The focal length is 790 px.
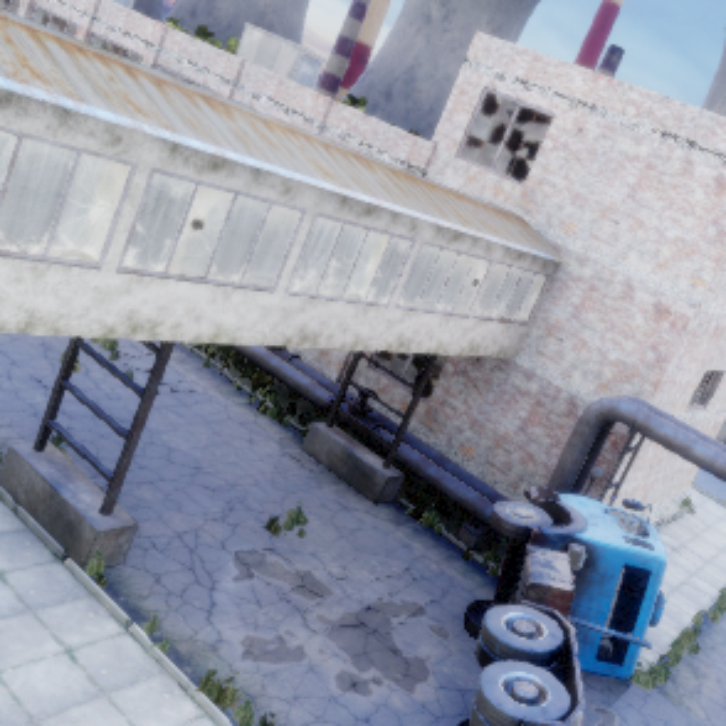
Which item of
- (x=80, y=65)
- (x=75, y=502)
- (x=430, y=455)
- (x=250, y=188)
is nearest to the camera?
(x=80, y=65)

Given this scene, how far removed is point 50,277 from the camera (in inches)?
432

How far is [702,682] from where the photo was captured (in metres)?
17.9

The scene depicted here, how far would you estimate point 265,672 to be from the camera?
44.5 feet

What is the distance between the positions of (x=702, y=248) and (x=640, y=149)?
10.4 ft

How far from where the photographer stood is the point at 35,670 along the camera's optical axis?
12.2 metres

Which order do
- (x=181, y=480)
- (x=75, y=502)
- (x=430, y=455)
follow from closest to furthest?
(x=75, y=502) < (x=181, y=480) < (x=430, y=455)

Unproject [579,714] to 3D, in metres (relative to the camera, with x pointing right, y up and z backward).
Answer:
(2.88, -4.61, -10.17)

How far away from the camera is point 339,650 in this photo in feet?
48.3

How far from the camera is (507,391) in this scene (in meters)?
22.0

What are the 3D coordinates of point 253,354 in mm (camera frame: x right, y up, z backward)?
(-3110, 315, -25043)

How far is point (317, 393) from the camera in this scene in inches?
924

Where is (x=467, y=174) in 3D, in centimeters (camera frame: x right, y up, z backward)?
(319, 559, -2292)

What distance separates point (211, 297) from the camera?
13.0m

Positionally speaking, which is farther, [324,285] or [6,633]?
[324,285]

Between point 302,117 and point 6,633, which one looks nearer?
point 6,633

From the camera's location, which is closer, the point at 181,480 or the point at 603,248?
the point at 181,480

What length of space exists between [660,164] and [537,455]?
27.8ft

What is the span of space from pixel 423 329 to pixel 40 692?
971cm

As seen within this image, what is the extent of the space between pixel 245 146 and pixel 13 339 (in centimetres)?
1265

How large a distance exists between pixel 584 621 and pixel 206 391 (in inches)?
513

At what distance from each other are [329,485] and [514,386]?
5.70 meters

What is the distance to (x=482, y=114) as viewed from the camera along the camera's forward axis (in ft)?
80.0
